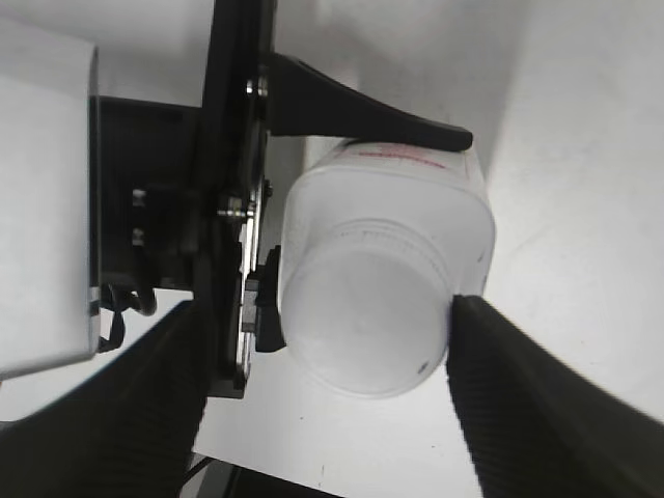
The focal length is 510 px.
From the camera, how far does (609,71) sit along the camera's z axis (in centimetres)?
19.3

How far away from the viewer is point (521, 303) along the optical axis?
0.23 metres

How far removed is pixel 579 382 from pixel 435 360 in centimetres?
4.1

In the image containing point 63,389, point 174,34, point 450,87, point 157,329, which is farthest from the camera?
point 63,389

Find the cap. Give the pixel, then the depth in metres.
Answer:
[363,312], 0.118 metres

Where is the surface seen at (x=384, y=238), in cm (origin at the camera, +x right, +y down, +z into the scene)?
(1.2, 0.2, 12.0)

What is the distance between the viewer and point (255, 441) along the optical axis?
0.991 feet

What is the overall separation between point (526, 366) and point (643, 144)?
0.495 feet

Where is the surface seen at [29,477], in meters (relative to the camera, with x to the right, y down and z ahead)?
(-0.035, 0.028, 0.059)

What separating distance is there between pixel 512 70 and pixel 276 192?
117 mm

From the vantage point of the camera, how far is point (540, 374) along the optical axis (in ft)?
0.28

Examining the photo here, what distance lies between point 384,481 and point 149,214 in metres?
0.21

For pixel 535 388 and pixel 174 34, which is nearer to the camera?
pixel 535 388

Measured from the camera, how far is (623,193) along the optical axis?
0.20 m

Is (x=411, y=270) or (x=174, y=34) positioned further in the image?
(x=174, y=34)

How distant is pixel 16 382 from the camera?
1.113ft

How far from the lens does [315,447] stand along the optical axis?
0.29 m

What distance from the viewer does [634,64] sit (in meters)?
0.19

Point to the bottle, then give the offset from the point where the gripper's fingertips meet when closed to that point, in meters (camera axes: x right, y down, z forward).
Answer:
(415, 182), offset (0.023, -0.038, 0.015)
